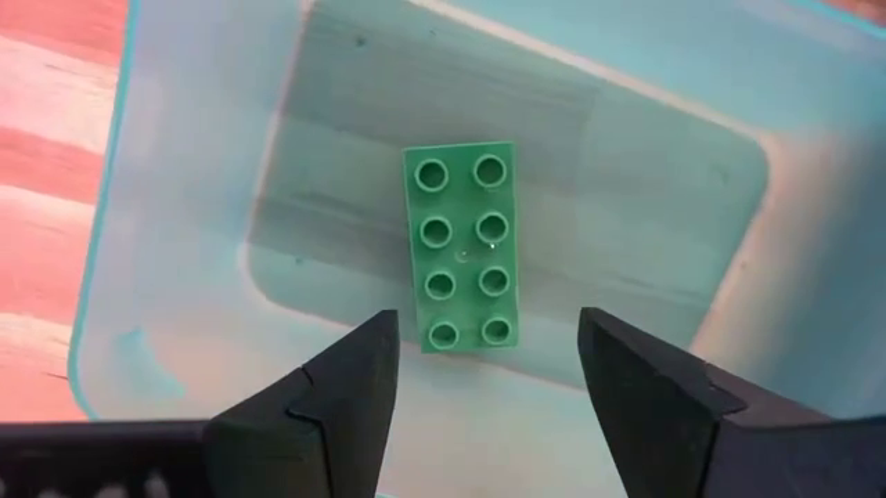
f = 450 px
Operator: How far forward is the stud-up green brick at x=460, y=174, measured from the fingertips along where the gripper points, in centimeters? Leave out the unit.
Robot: 3.3
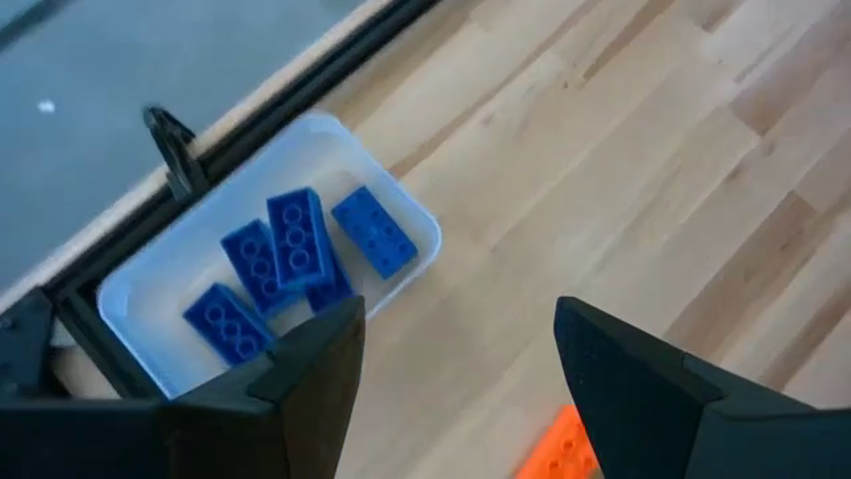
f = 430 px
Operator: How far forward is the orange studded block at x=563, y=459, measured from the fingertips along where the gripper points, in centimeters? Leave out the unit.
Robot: 13.5
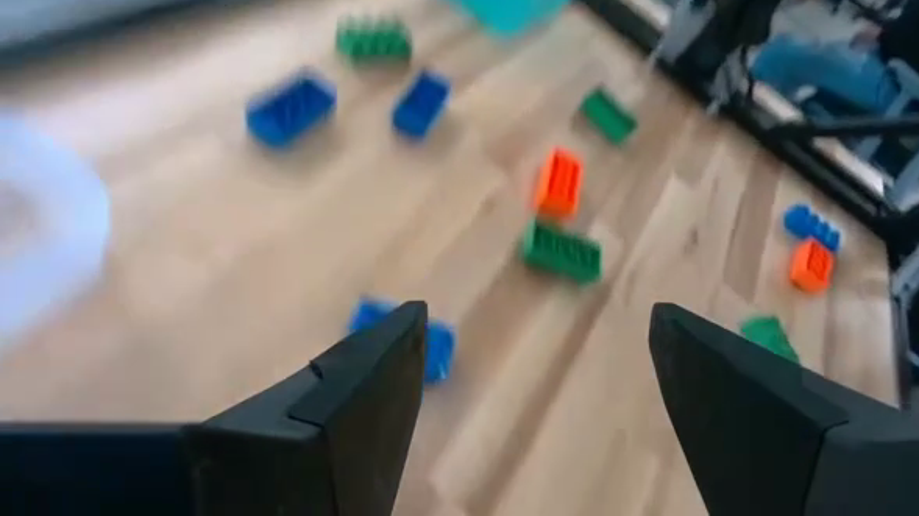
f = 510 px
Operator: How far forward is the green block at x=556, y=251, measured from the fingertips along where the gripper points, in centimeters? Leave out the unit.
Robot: 28.3
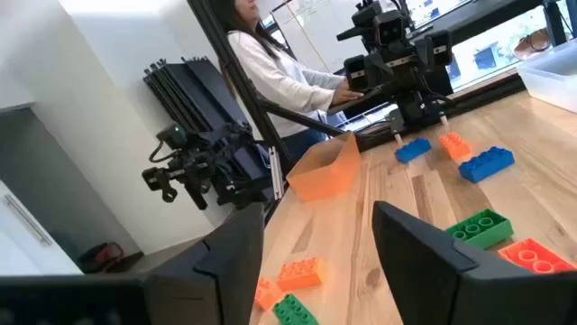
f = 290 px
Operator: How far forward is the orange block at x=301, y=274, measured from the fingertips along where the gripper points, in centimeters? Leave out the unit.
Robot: 22.0
